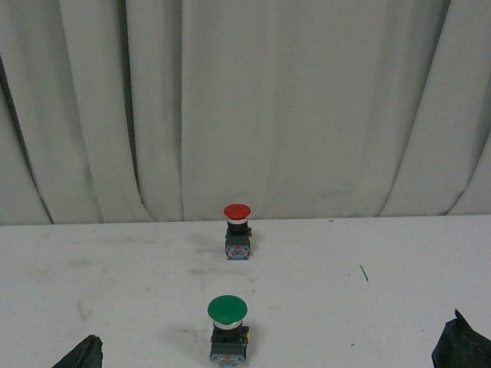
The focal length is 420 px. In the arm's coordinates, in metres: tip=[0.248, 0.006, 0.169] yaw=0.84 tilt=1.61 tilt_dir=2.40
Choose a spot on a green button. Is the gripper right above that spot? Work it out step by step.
Green button: at (229, 332)
Going straight down, the gripper lands: below the image
Offset right in the image ≈ -0.006 m
Offset up in the image ≈ 0.238 m
Image right, in the arm's axes = (cos(yaw), sin(yaw)) = (cos(0.84), sin(0.84)) = (0.667, 0.745)
Image up, in the arm's axes = (-sin(yaw), cos(yaw)) = (-0.745, 0.667)
Move = offset right * image right + offset up * image up = -0.006 * (0.667, 0.745) + 0.238 * (-0.745, 0.667) = (-0.181, 0.154) m
Target = tip + move = (0.248, 0.006) + (-0.181, 0.154) = (0.067, 0.160) m
Length of the move = sqrt((-0.181)^2 + 0.154^2) = 0.238 m
Lined up (within 0.02 m)? 0.238 >= 0.02, so no
